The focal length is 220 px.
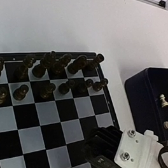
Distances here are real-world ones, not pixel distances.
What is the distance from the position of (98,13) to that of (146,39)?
150 millimetres

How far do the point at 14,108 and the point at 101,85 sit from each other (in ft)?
0.475

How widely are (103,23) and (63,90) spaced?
222 millimetres

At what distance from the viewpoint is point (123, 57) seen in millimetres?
456

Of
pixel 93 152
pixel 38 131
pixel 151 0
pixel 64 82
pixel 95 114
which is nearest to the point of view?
pixel 93 152

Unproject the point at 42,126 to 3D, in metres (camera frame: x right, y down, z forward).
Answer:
(-0.053, 0.056, 0.278)

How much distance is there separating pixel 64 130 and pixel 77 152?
0.036 meters

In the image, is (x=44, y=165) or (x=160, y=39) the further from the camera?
(x=160, y=39)

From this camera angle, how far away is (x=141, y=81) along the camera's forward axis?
1.239 feet

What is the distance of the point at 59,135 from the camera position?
0.288m

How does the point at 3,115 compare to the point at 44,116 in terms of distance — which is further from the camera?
the point at 44,116

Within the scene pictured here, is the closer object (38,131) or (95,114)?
(38,131)

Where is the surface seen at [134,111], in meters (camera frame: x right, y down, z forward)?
(0.094, 0.050, 0.393)

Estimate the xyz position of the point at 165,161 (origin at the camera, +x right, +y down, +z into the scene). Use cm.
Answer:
(8.5, 7.6, 20.3)

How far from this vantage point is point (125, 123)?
0.386 meters

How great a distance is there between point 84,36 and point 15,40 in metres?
0.142

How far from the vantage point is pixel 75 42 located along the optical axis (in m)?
0.395

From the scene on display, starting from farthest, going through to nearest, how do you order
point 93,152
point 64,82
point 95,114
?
point 95,114
point 64,82
point 93,152

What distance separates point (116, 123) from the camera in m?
0.355

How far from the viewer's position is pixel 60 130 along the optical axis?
0.955 ft

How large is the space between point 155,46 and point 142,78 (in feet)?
0.718

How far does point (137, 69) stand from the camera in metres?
0.467

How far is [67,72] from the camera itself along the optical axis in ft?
1.099
